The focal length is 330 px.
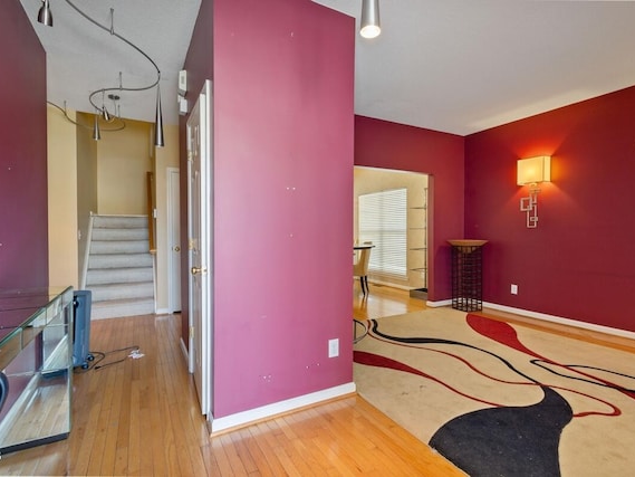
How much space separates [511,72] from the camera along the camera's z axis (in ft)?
10.4

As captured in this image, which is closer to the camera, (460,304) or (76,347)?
(76,347)

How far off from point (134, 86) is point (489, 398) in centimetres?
435

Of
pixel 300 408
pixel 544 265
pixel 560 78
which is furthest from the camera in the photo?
pixel 544 265

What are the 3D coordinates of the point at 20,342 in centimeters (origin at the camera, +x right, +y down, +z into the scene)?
(-112, 39, 126)

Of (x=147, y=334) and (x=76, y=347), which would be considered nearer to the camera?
(x=76, y=347)

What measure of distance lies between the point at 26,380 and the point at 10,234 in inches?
37.4

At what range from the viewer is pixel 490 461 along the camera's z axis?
1665mm

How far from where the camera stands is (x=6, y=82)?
6.69ft

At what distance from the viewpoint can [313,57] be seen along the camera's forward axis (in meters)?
2.19

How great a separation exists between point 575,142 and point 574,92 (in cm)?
62

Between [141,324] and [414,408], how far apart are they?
3477 millimetres

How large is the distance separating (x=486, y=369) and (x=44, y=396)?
10.6 ft

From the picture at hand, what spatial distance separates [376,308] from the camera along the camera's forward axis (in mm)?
4906

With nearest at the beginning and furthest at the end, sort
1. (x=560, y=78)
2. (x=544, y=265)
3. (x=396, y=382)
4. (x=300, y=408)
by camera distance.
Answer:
(x=300, y=408), (x=396, y=382), (x=560, y=78), (x=544, y=265)

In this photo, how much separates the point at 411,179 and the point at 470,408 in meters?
4.78

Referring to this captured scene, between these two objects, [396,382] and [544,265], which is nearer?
[396,382]

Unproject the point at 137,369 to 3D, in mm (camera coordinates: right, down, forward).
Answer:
(-1522, 1107, 2805)

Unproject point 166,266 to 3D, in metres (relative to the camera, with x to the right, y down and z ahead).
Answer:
(-2.14, 0.40, 4.71)

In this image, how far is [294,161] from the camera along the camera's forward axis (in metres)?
2.13

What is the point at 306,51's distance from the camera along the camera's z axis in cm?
216

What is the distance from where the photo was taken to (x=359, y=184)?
7.71 metres

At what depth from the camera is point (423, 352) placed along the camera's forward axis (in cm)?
314
